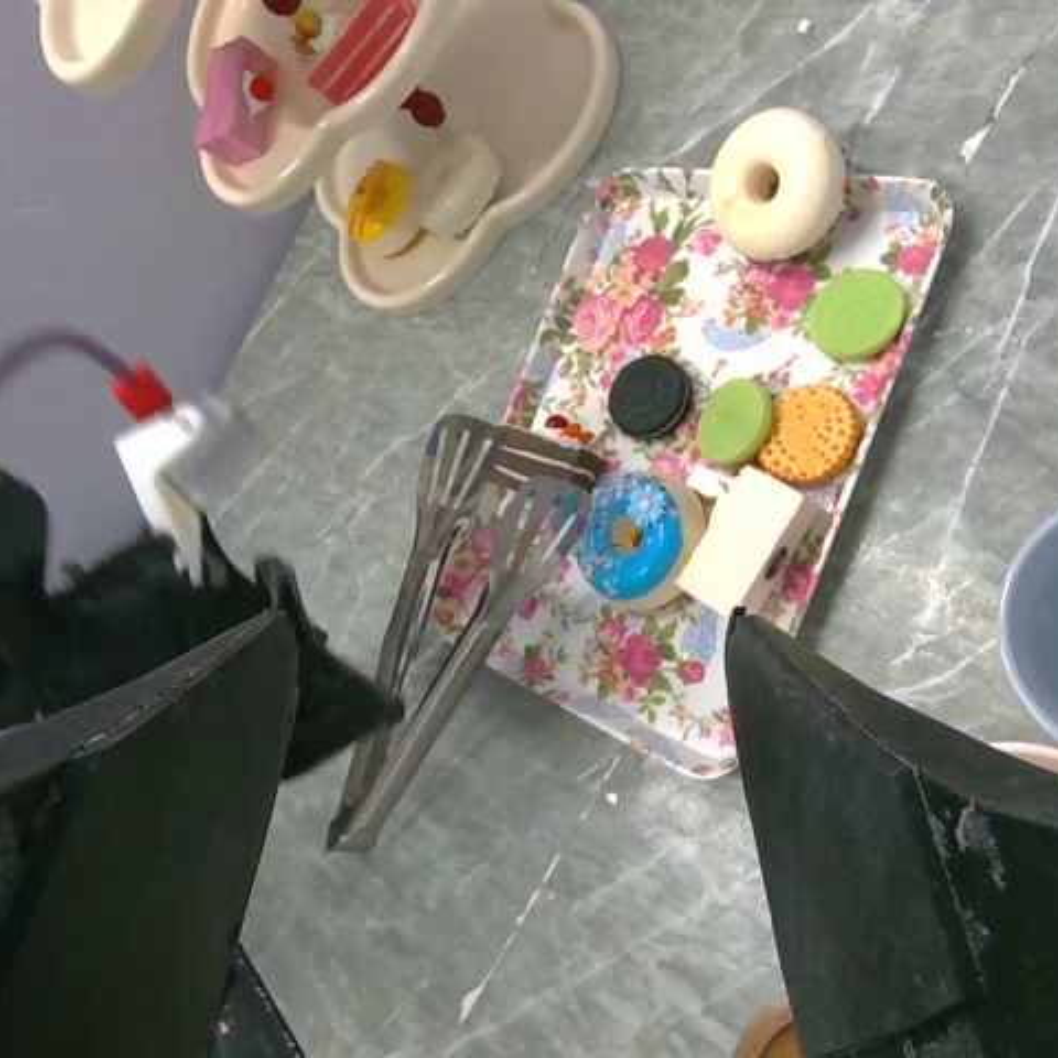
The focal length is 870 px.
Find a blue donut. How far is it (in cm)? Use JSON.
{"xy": [635, 538], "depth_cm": 42.0}
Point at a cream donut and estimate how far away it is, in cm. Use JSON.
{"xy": [781, 170], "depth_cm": 40.8}
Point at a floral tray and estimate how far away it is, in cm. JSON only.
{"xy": [649, 285], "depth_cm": 49.3}
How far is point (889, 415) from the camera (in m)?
0.397
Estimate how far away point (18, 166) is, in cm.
62.6
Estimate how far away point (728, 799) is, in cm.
40.1
